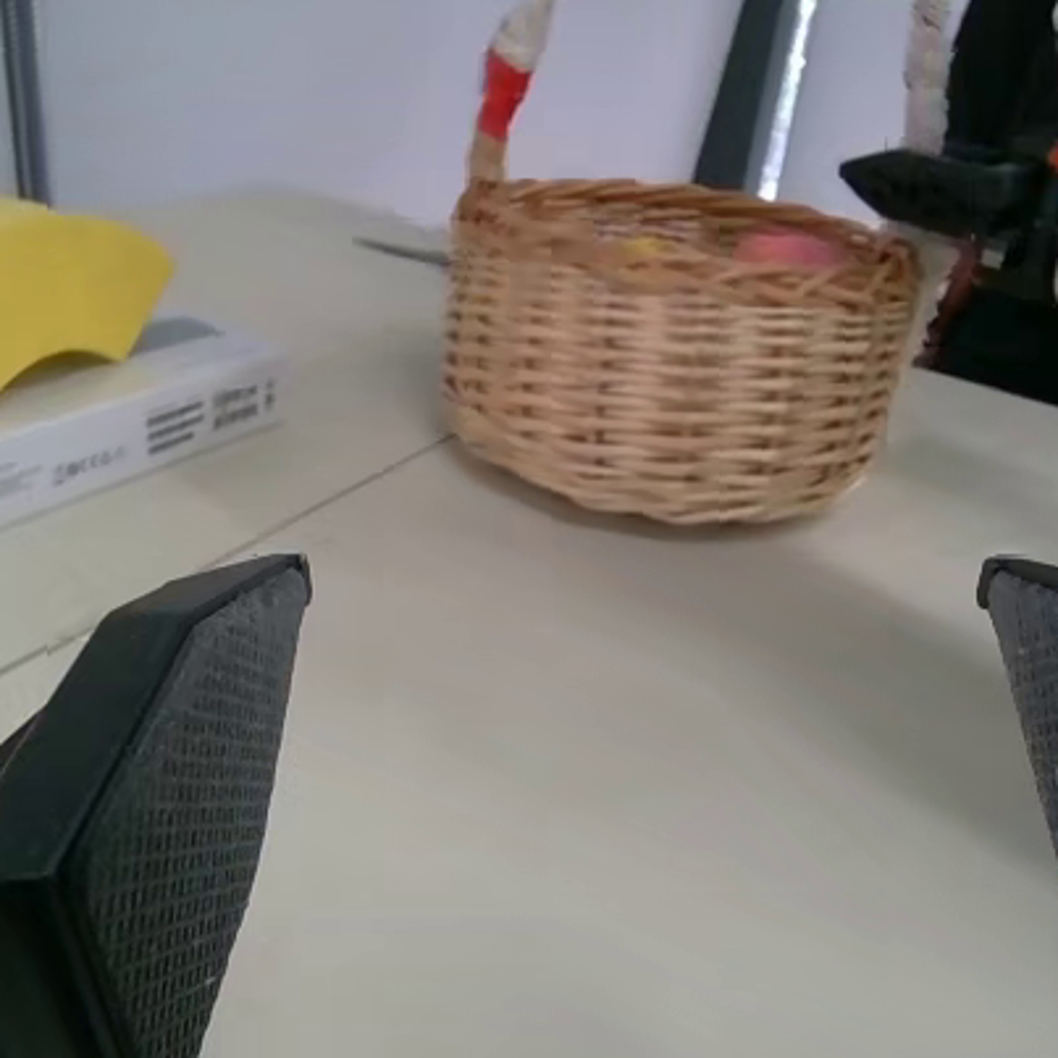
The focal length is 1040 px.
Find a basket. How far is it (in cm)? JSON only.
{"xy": [673, 371], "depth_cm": 37.0}
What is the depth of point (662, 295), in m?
0.361
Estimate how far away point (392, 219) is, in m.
0.804
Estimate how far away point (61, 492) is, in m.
0.369
